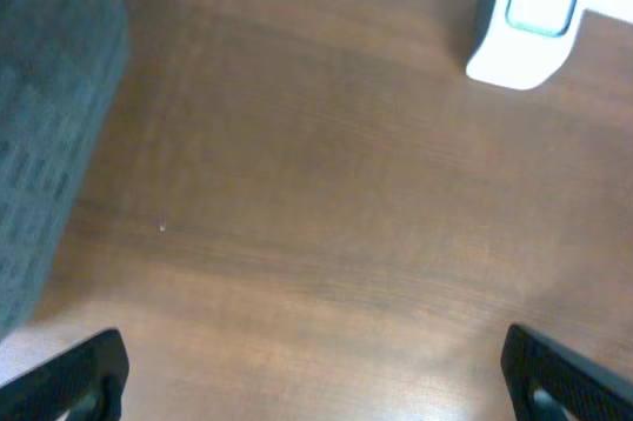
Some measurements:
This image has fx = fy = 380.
- Must the jaws be moved left so they line up with the dark grey basket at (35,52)?
- yes
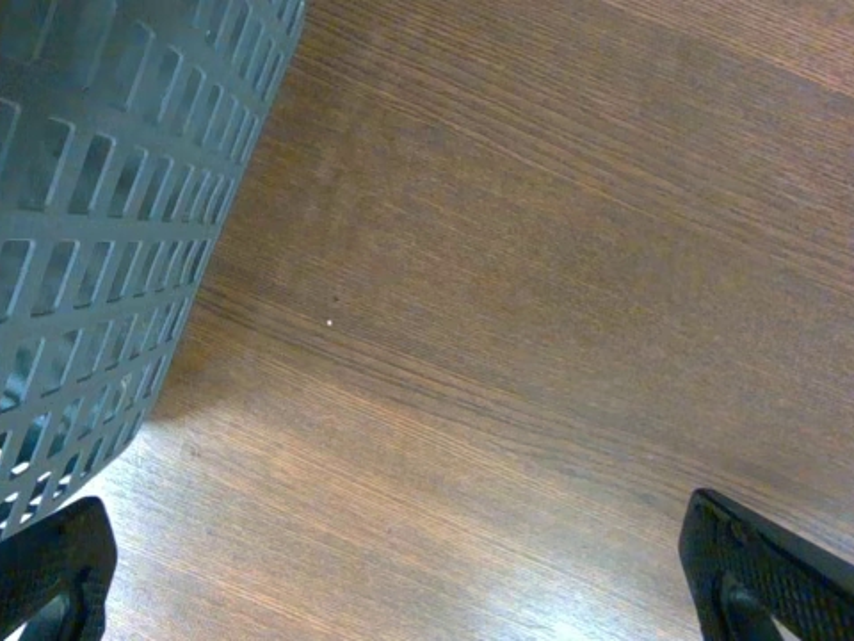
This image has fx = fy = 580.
- Must the jaws be moved left so they line up with the grey slatted basket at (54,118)?
- yes
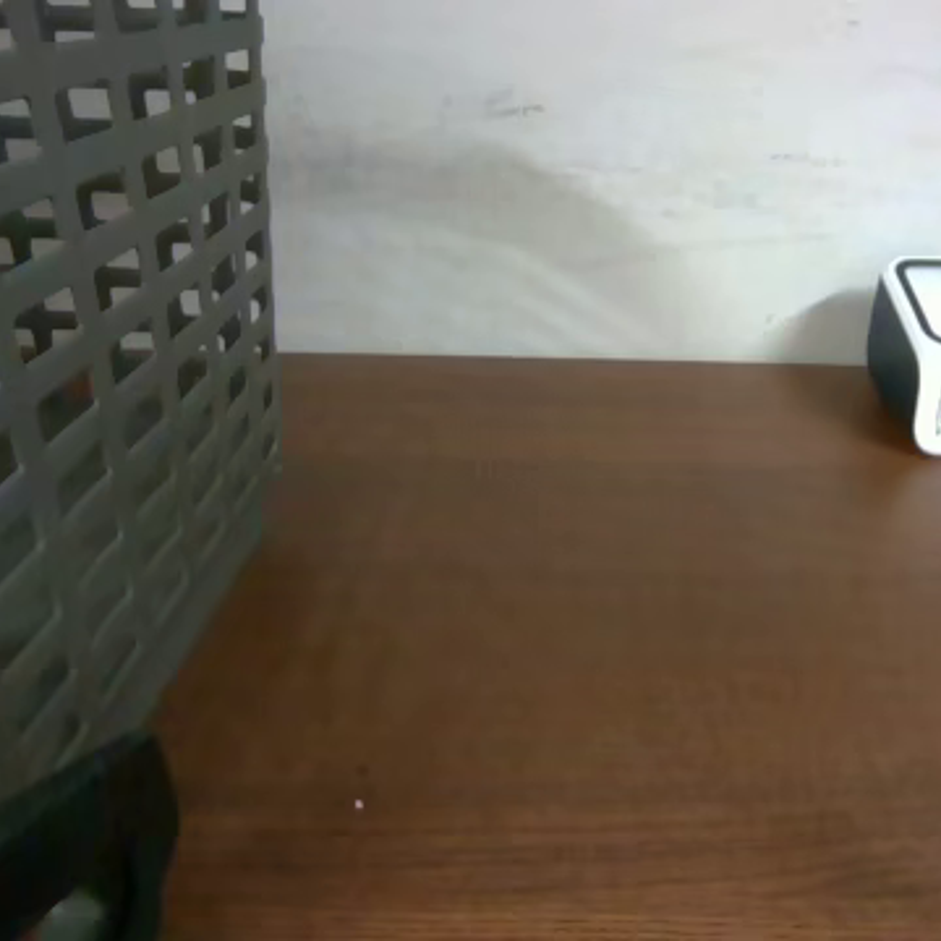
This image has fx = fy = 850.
- Must the jaws be moved left so they line up with the grey slatted basket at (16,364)?
- yes
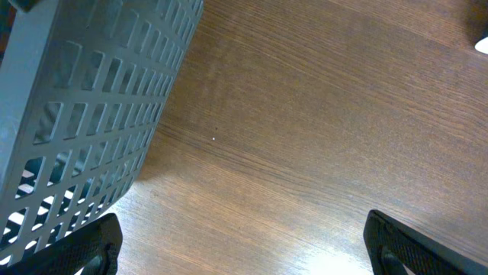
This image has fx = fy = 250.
- Must the jaws be moved left so they line up with the grey slatted basket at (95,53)?
- yes
